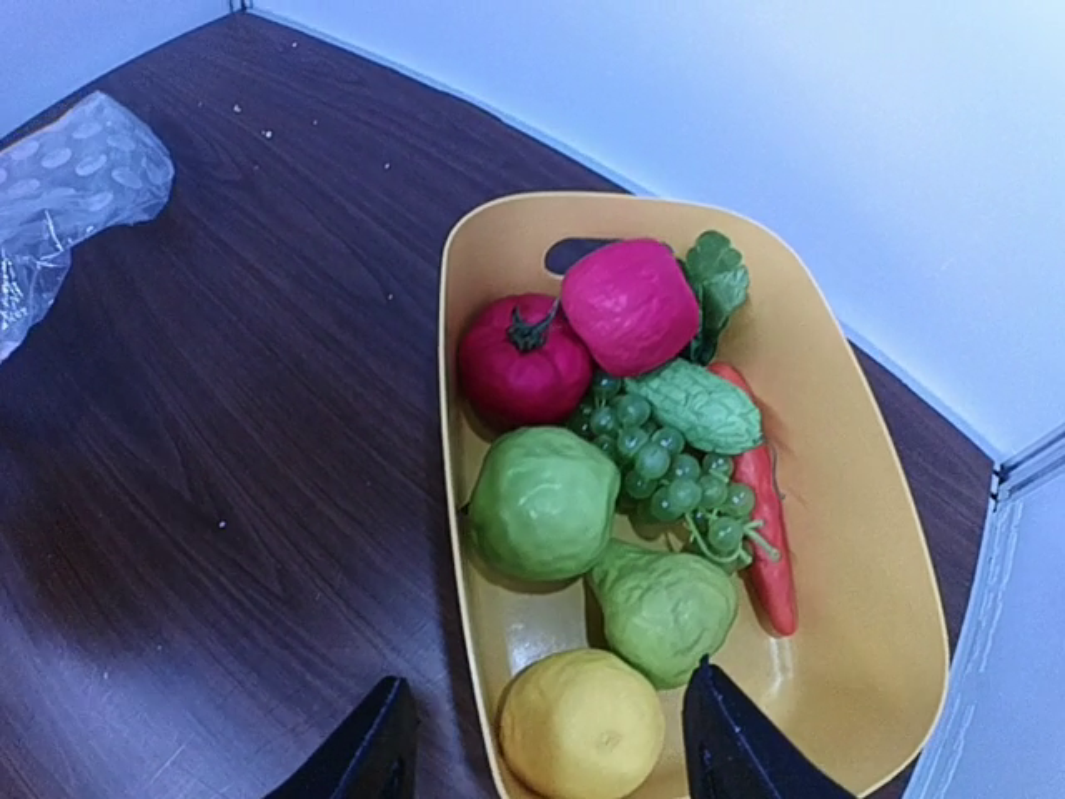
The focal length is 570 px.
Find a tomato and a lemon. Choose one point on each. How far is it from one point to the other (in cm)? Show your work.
Tomato: pixel (523, 358), depth ≈ 29.2 cm
Lemon: pixel (583, 724), depth ≈ 20.0 cm
Gap across the image ≈ 15.3 cm
Depth gap = 29.2 - 20.0 = 9.2 cm
Distance = sqrt(gap across the image^2 + depth gap^2) = sqrt(15.3^2 + 9.2^2) = 17.9 cm
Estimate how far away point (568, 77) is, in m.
0.475
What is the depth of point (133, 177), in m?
0.349
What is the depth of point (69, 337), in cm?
32.1
